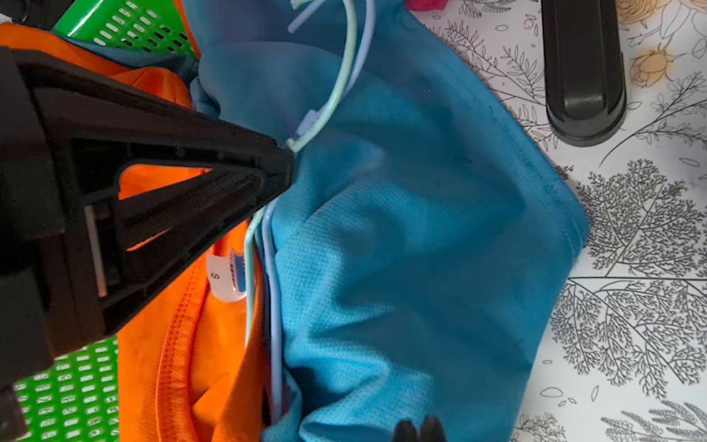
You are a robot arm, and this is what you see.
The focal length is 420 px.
* **larger camera distance pixel x=482, y=409 or pixel x=173, y=427:** Pixel x=173, y=427
* **distance to pixel x=601, y=274 minus distance to pixel x=350, y=214:** 0.028 m
* **viewer distance to pixel x=126, y=284:** 0.135 m
* **pixel x=327, y=314 depth from viewpoint:** 0.164 m
